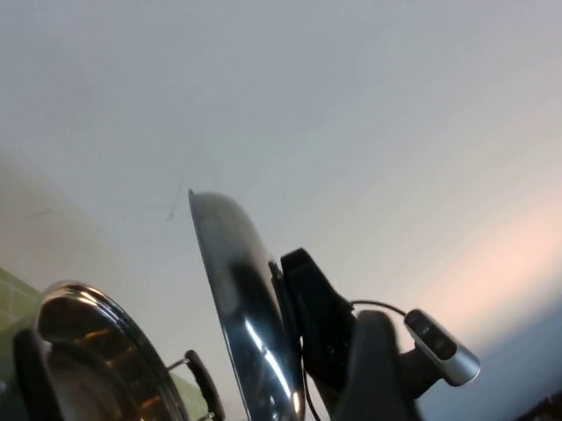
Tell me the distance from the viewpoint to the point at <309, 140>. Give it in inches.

26.0 in

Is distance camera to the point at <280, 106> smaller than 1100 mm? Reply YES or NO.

YES

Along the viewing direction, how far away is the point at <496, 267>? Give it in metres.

1.006 m

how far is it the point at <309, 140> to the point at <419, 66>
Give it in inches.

6.1 in

